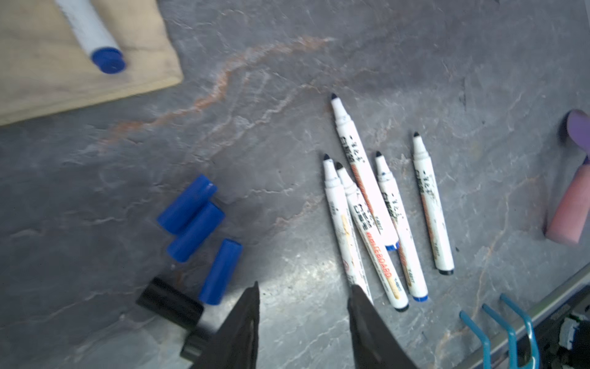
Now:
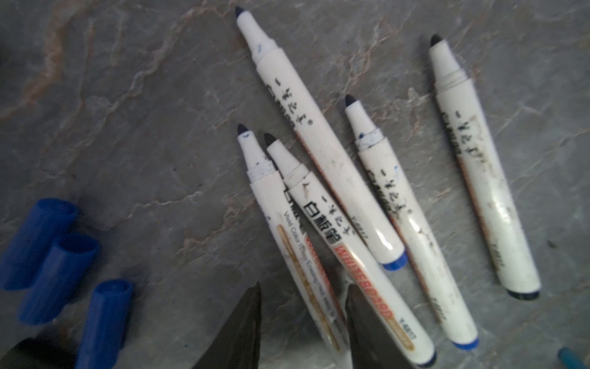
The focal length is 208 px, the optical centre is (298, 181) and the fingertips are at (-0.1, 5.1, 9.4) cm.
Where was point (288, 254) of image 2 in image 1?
[345, 232]
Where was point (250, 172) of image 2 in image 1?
[328, 182]
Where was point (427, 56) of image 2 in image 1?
[411, 140]
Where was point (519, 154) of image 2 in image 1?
[445, 198]
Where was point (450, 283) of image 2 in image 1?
[417, 261]
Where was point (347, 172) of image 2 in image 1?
[376, 191]
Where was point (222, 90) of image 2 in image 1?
[313, 132]
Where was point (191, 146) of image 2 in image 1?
[291, 159]
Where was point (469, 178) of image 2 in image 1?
[426, 206]
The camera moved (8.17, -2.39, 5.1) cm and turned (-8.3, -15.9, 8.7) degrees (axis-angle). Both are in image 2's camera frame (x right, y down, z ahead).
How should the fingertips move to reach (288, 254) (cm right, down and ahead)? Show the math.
Match in image 1: (345, 232)
Lens distortion: small
With the camera's turn undone = (345, 232) rotated by (8.3, 15.9, -8.7) degrees = (415, 192)
Shift in x = 415 - 288 = 127 px
Pixels from centre = 415 - 298 = 117 px
Depth = (focal length × move right - pixels from centre × move ahead) / shift = (208 × 8.17 - 117 × 5.1) / 127 = (1699.36 - 596.7) / 127 = 1102.66 / 127 = 8.7 cm
Right of the camera ≈ -0.4 cm
Down from the camera ≈ 2.8 cm
Offset = (right, down, depth) - fingertips = (-0.4, 2.8, 8.7) - (-0.1, 5.1, 9.4) = (-0.3, -2.3, -0.7) cm
Between the fingers? no
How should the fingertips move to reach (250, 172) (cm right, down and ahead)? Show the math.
Match in image 1: (328, 182)
Lens distortion: small
With the camera's turn undone = (328, 182) rotated by (8.3, 15.9, -8.7) degrees = (389, 141)
Shift in x = 389 - 250 = 139 px
Pixels from centre = 389 - 298 = 91 px
Depth = (focal length × move right - pixels from centre × move ahead) / shift = (208 × 8.17 - 91 × 5.1) / 139 = (1699.36 - 464.1) / 139 = 1235.26 / 139 = 8.9 cm
Right of the camera = (x - centre x) × depth / focal length = (250 - 298) × 8.9 / 208 = -2.1 cm
Down from the camera = (y - centre y) × depth / focal length = (172 - 181) × 8.9 / 208 = -0.4 cm
Offset = (right, down, depth) - fingertips = (-2.1, -0.4, 8.9) - (-0.1, 5.1, 9.4) = (-2.0, -5.5, -0.5) cm
Between the fingers? no
